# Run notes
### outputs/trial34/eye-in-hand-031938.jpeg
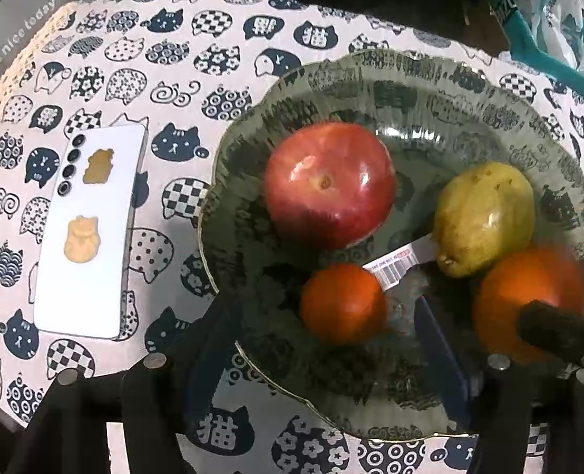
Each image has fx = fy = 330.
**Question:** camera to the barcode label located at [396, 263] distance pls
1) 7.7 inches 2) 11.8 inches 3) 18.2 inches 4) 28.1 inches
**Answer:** 1

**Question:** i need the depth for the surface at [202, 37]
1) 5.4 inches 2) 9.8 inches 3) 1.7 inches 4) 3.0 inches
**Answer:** 2

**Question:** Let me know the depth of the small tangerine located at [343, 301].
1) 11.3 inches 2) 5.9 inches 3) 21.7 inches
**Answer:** 2

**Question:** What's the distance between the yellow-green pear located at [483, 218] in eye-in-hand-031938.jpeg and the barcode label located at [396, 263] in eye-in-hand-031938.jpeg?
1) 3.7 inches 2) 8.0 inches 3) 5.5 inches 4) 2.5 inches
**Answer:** 4

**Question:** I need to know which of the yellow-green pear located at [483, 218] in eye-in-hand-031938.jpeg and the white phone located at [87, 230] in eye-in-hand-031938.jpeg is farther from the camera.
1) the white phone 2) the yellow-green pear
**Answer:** 1

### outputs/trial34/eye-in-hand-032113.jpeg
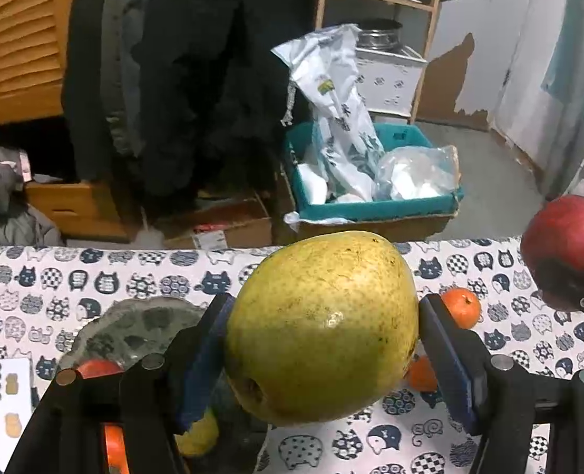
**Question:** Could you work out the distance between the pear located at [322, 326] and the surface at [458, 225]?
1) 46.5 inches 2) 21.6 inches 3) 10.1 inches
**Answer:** 1

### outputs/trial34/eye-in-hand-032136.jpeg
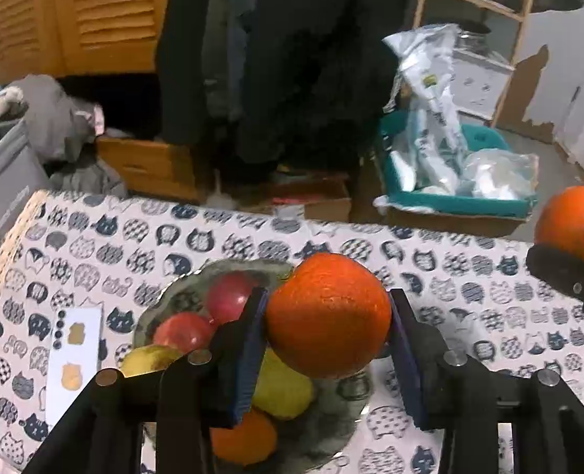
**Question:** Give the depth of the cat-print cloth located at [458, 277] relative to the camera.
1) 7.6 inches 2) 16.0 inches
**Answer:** 2

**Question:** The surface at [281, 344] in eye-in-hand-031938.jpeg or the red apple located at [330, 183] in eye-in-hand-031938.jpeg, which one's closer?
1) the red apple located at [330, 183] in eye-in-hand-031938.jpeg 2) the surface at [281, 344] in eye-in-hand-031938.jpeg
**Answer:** 1

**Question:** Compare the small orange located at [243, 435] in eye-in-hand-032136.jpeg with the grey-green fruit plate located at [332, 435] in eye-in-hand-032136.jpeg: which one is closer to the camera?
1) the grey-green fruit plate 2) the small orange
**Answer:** 2

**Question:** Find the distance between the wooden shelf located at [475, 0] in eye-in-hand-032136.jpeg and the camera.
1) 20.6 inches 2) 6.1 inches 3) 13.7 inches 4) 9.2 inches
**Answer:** 1

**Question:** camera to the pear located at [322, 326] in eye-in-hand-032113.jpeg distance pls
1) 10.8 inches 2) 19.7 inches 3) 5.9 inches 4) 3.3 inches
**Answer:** 4

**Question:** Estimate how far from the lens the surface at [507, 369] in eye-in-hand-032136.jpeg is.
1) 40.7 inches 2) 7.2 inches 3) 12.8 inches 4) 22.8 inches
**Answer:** 3

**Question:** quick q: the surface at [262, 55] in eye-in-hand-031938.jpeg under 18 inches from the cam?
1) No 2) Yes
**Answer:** 2

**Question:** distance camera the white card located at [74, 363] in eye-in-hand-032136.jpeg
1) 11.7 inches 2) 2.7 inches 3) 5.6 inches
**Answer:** 1

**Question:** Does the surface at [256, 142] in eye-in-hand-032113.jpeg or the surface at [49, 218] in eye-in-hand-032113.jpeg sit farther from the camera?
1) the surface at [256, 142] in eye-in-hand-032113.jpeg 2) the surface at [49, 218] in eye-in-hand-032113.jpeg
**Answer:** 2

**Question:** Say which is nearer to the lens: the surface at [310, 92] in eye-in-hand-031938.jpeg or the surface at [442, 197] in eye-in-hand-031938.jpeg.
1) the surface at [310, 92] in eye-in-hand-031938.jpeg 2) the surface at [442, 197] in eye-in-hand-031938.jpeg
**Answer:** 2

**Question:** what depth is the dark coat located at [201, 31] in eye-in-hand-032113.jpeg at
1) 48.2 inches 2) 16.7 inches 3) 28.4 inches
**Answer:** 2

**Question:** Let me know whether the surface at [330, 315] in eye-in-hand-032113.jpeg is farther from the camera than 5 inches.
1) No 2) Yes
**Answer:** 1

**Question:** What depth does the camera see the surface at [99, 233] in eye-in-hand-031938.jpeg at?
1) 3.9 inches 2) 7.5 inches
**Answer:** 2

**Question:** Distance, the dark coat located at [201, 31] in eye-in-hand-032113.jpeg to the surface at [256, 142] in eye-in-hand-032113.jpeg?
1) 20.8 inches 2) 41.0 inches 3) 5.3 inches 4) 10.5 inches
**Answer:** 4

